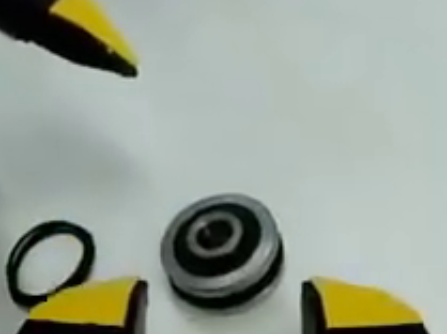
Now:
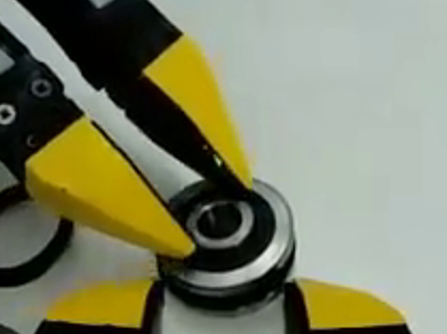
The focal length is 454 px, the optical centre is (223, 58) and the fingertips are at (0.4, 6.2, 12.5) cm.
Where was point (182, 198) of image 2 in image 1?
[183, 216]
